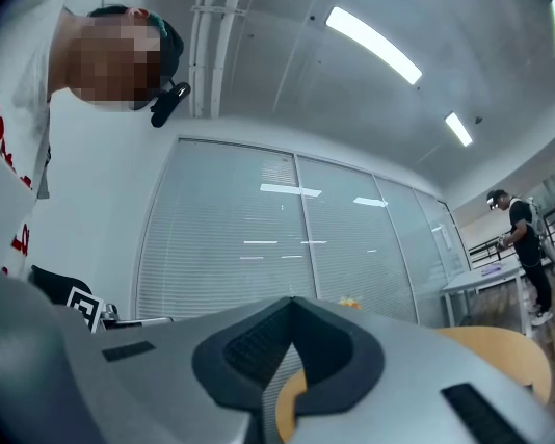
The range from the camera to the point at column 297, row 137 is 147.9 cm.
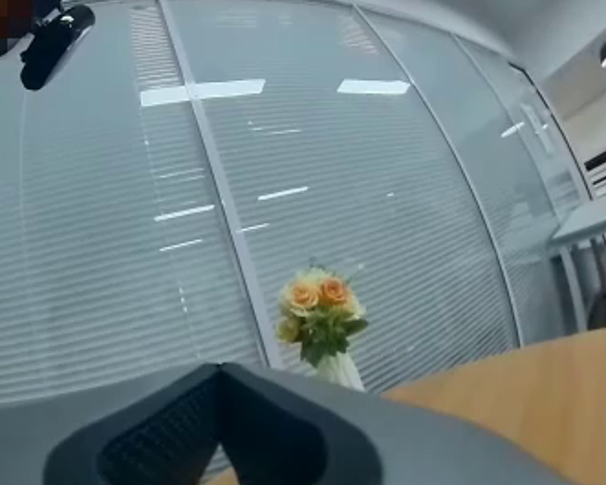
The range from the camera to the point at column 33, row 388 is 36.4 cm.
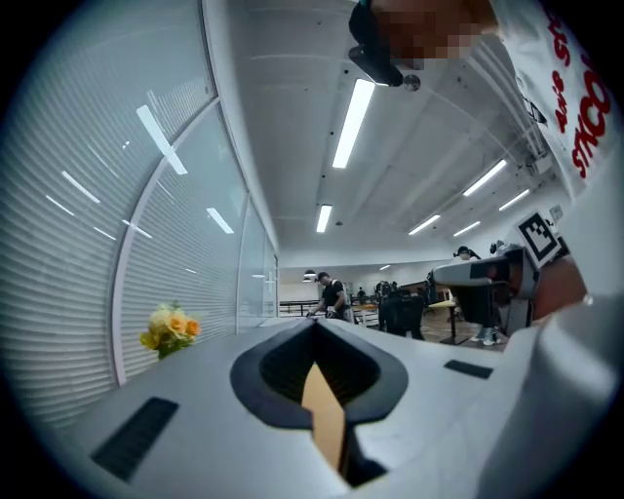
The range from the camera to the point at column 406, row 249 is 476.2 cm.
